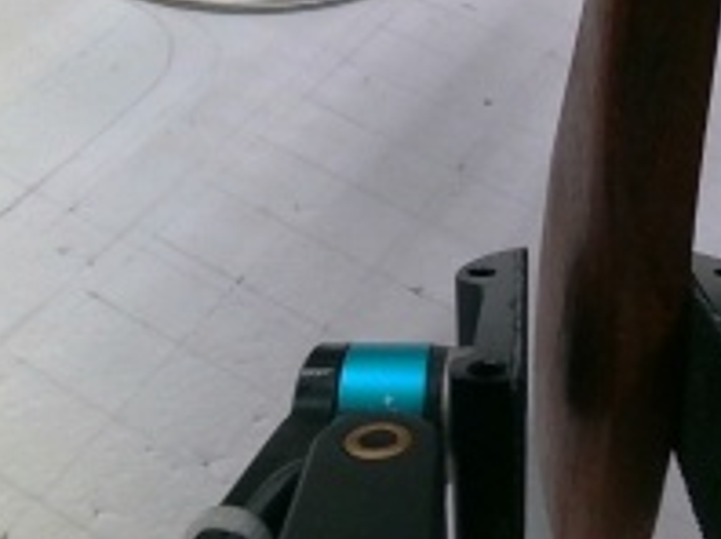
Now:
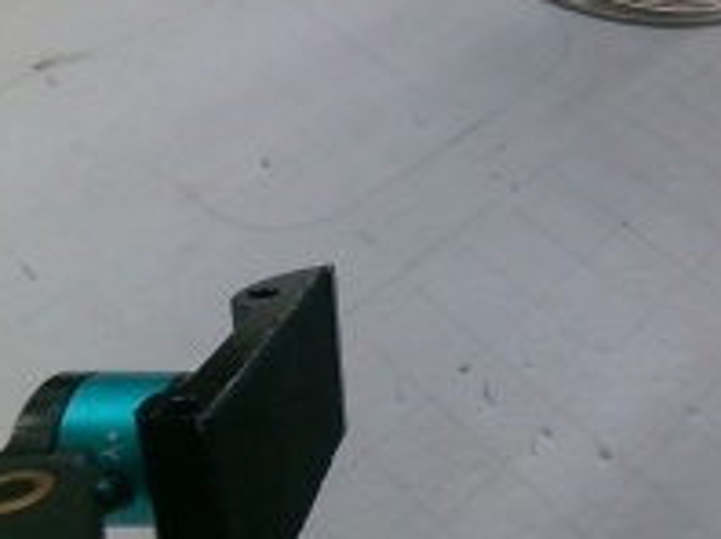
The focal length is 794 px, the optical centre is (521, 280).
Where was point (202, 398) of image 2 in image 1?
on the gripper
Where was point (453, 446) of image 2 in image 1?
out of view
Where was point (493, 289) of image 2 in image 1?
[51, 411]
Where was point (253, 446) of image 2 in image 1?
on the gripper
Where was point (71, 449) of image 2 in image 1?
on the gripper
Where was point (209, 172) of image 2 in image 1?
out of view
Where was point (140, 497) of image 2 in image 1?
on the gripper
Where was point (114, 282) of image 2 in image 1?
out of view
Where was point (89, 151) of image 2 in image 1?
out of view
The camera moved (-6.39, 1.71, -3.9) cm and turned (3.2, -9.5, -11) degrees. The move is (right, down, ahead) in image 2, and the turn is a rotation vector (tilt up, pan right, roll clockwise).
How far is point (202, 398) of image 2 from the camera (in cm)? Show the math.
Same point in image 1: it moves with the camera, so can't triangulate
Depth by eye ≈ 7.0 cm
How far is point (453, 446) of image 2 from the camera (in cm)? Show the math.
Same point in image 1: out of view, so can't triangulate
Depth by eye ≈ 18.1 cm
